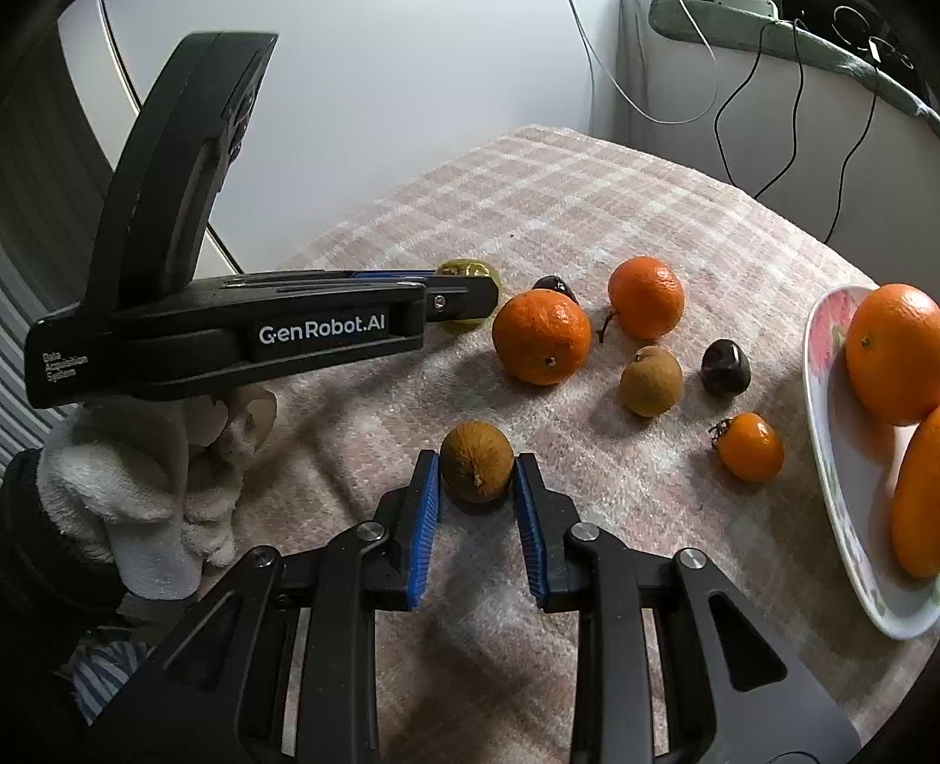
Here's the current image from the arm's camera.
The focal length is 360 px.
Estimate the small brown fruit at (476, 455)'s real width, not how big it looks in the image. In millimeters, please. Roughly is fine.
24 millimeters
